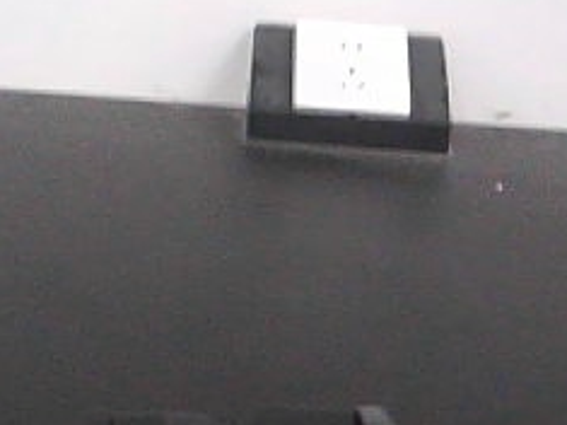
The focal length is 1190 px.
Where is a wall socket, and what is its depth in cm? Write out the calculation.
Position in the image: (348, 66)
Endpoints: (293, 65), (408, 72)
Size in pixels = √((408 − 293)² + (72 − 65)²) = 115 px
Real size ≈ 8.4 cm
Distance from the camera = focal length × real size / size in pixels = 1190 × 8.4 / 115 = 86.9 cm
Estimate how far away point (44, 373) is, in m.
0.511
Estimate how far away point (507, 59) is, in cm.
93.9
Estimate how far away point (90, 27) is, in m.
0.932
